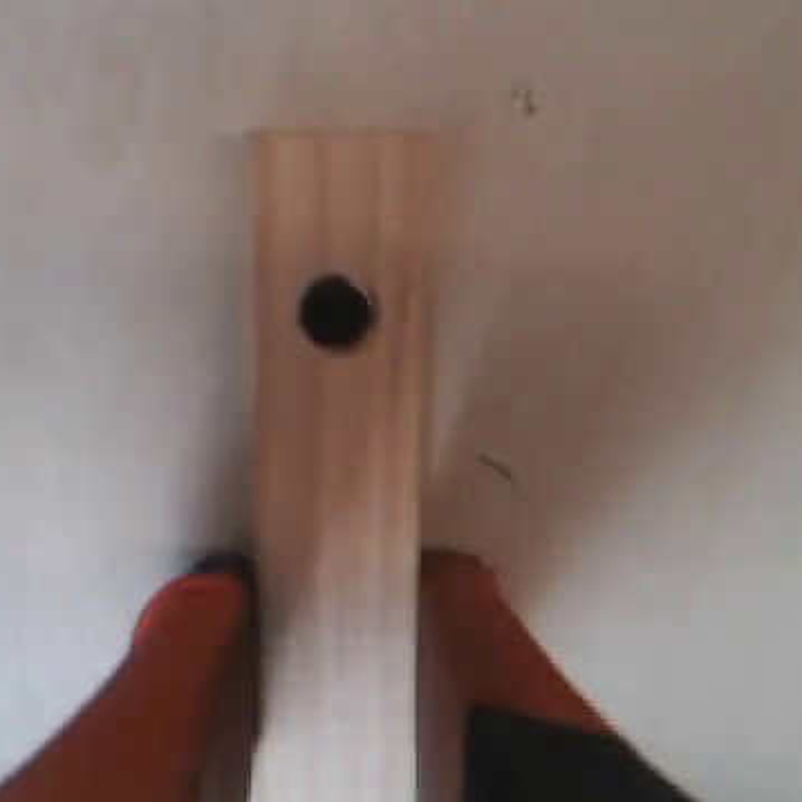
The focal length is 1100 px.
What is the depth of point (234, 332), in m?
0.116
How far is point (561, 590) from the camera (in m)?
0.124
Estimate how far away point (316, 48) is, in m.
0.109
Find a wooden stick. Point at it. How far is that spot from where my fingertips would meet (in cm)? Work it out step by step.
Where the fingertips would meet: pixel (343, 638), depth ~ 12.0 cm
Wooden stick: pixel (343, 193), depth ~ 9.9 cm
Ahead = object depth - fingertip depth = 9.9 - 12.0 = -2.1 cm
Right of the fingertips ~ 0.0 cm
Down from the fingertips ~ -4.5 cm
Straight-line distance = sqrt(ahead**2 + right**2 + down**2) = sqrt((-2.1)**2 + 0.0**2 + (-4.5)**2) = 5.0 cm
